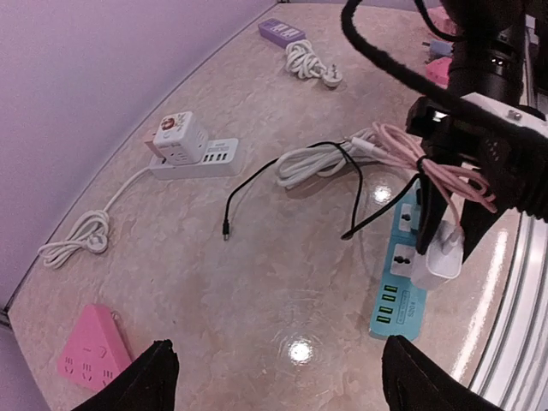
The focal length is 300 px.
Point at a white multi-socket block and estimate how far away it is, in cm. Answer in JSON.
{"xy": [181, 139], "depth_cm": 39.1}
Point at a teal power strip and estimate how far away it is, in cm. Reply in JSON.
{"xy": [398, 312], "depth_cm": 25.6}
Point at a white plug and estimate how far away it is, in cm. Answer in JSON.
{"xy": [331, 77], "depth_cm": 47.4}
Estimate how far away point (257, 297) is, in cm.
33.6
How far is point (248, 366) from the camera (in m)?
0.295
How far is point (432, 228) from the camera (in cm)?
18.7
